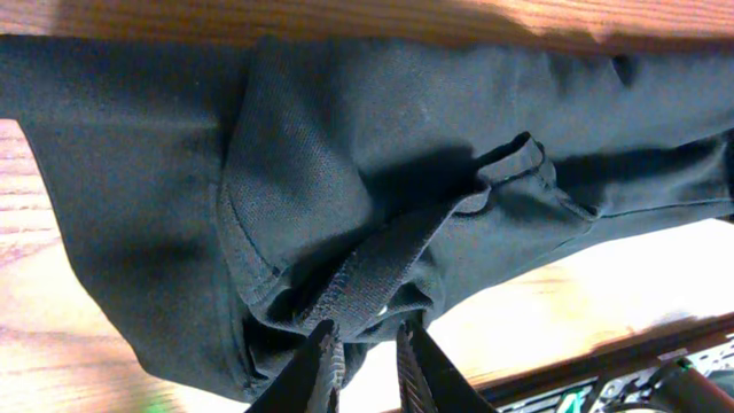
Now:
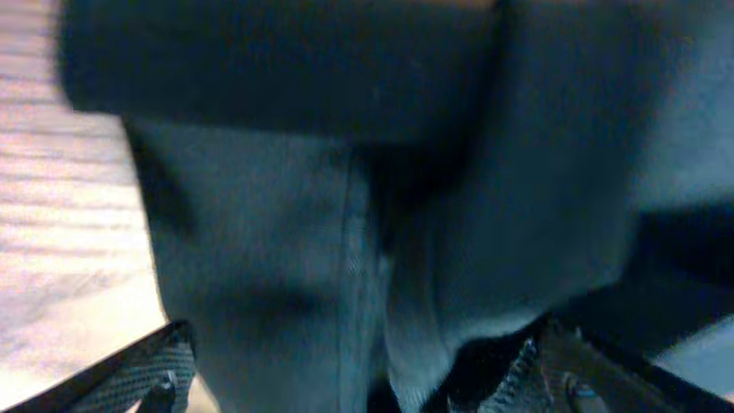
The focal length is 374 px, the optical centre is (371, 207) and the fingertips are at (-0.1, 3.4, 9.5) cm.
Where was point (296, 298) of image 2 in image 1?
[177, 247]
